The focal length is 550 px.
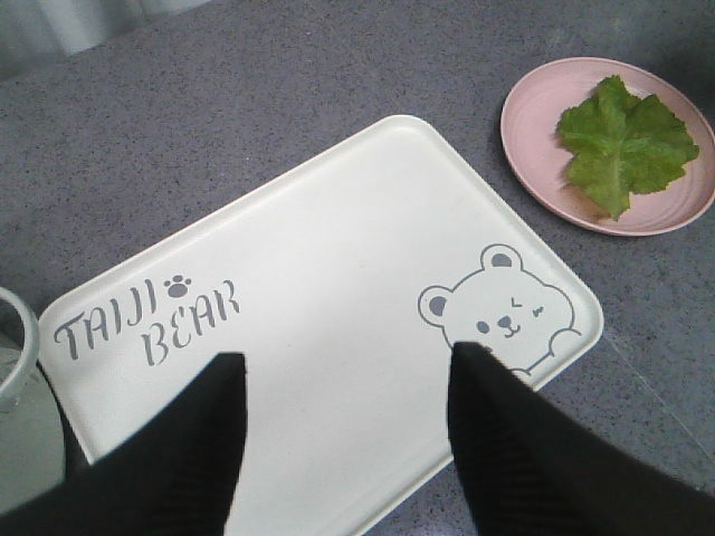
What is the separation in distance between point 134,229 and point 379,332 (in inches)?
8.63

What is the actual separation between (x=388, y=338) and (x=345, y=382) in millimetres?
47

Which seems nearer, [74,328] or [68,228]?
[74,328]

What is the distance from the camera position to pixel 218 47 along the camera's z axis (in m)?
0.559

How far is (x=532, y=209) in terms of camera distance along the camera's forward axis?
1.609 ft

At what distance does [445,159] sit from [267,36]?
227 millimetres

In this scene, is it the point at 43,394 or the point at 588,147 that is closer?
the point at 43,394

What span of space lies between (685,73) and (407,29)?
289 mm

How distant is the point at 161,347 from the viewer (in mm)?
414

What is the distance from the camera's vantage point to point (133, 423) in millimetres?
389

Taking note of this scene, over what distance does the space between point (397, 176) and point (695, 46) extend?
37.1 centimetres

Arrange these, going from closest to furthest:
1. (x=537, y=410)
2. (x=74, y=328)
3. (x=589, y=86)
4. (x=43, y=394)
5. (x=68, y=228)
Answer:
(x=537, y=410)
(x=43, y=394)
(x=74, y=328)
(x=68, y=228)
(x=589, y=86)

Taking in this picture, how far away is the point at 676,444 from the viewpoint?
0.403m

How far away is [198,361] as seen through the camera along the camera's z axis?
410mm

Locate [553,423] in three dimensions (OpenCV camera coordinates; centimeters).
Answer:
(3.2, 2.7, 8.5)

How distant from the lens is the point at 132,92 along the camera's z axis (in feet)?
1.733

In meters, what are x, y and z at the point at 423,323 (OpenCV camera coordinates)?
(0.062, 0.061, 0.431)

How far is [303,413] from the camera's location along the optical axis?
39.6 cm

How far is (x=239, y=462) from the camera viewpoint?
4.48 inches

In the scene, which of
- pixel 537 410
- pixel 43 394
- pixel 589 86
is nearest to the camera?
pixel 537 410

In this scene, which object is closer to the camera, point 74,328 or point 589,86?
point 74,328

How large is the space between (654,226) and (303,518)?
0.367 m

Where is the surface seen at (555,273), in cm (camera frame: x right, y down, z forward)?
(17.4, 2.3, 45.7)
